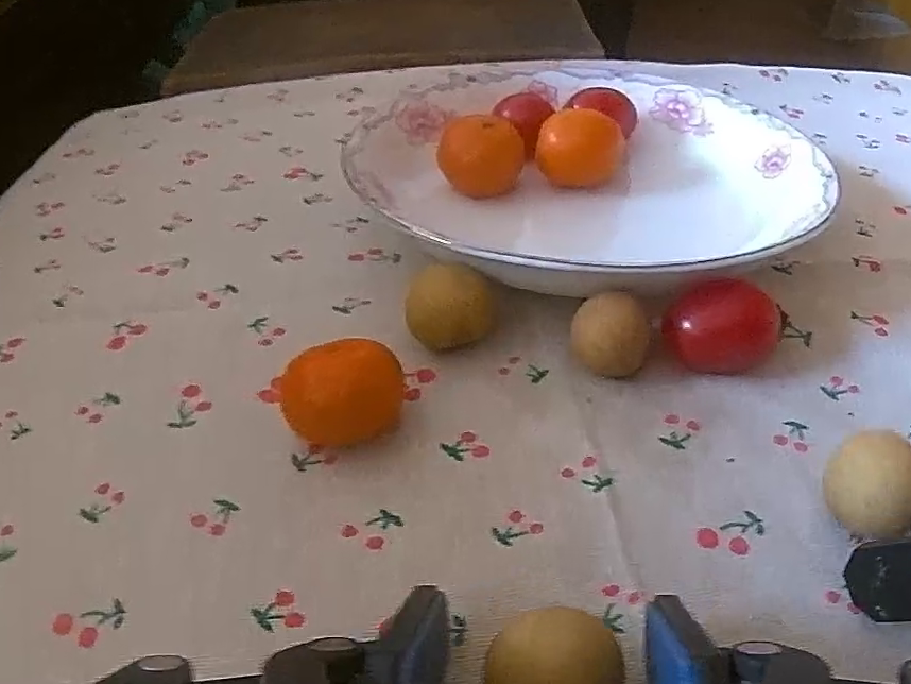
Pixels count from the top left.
Ignore everything else; how wide is the orange at <479, 154>?
A: 0.020 m
B: 0.034 m
B
How far is the white flowered plate at <721, 188> from where the picture was taken?
A: 0.316 m
B: 0.201 m
A
Give me the depth of the orange at <479, 154>.
A: 0.289 m
B: 0.457 m
C: 0.723 m
A
